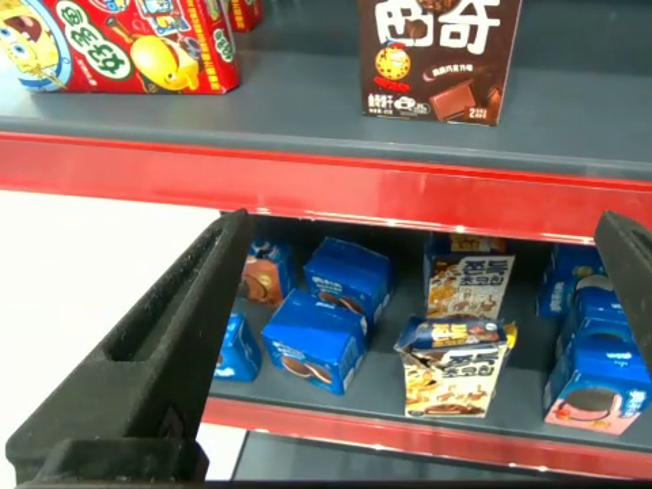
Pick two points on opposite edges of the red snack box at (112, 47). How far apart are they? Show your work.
Physical size ≈ 14.8 cm
Edge pixels: (0, 47), (234, 47)
Size in pixels = 234 - 0 = 234 px
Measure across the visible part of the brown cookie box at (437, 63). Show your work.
Physical size ≈ 8.6 cm
Edge pixels: (360, 63), (510, 63)
Size in pixels = 510 - 360 = 150 px
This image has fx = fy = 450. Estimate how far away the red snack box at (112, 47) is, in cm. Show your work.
Distance = focal length · physical size / size in pixels = 450 · 14.8 / 234 = 28.5 cm
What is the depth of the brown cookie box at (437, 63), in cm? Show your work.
Distance = focal length · physical size / size in pixels = 450 · 8.6 / 150 = 25.8 cm
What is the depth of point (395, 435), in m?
0.55
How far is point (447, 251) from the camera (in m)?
0.54
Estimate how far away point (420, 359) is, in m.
0.45
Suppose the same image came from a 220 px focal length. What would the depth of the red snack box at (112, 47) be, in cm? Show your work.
Distance = focal length · physical size / size in pixels = 220 · 14.8 / 234 = 13.9 cm
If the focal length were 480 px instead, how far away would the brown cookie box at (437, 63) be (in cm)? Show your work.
Distance = focal length · physical size / size in pixels = 480 · 8.6 / 150 = 27.5 cm
